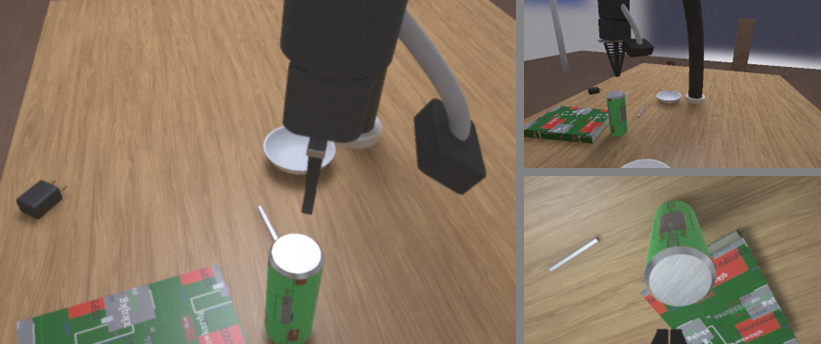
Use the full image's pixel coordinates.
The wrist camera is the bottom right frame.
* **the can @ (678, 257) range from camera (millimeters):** 148
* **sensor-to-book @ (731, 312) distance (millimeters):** 318
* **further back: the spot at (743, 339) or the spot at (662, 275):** spot at (743, 339)
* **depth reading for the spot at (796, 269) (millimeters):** 315
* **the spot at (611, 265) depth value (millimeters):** 306
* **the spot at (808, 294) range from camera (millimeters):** 339
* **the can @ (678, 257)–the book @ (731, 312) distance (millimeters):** 204
